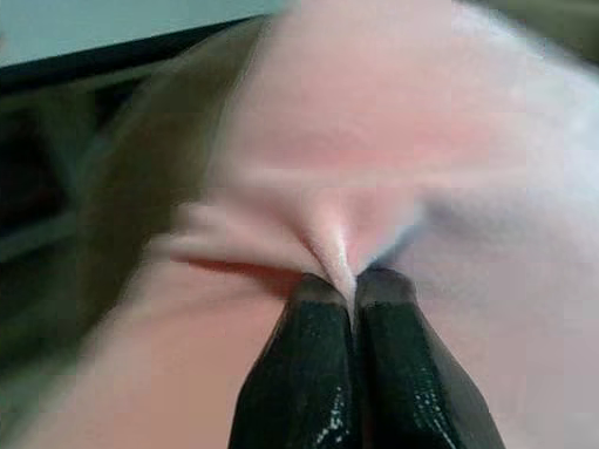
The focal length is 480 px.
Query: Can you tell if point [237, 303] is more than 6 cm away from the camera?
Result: Yes
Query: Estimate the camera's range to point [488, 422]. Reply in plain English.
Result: From the lens, point [488, 422] is about 6.3 cm away.
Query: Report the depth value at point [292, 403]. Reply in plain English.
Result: The depth of point [292, 403] is 6.1 cm.
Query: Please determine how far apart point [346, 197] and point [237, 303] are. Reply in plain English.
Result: A straight line from point [346, 197] to point [237, 303] would be 3.5 cm long.
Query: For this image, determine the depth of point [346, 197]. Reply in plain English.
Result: Seen from the camera, point [346, 197] lies at a depth of 10.8 cm.
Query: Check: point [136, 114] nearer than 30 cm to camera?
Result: No
